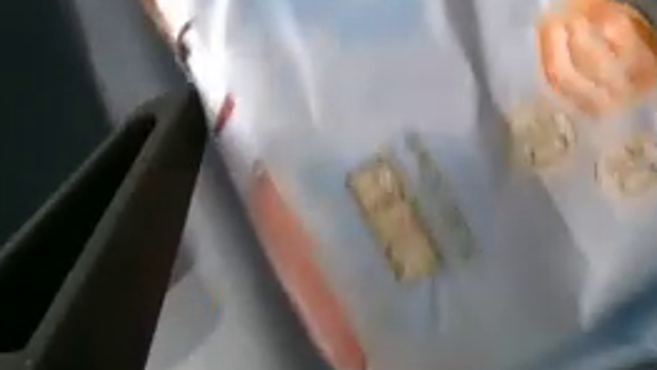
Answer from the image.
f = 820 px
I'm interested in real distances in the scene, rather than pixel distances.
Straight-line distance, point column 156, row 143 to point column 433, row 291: 51 millimetres.
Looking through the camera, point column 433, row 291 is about 133 millimetres away.
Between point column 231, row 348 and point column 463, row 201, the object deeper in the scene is point column 231, row 348.
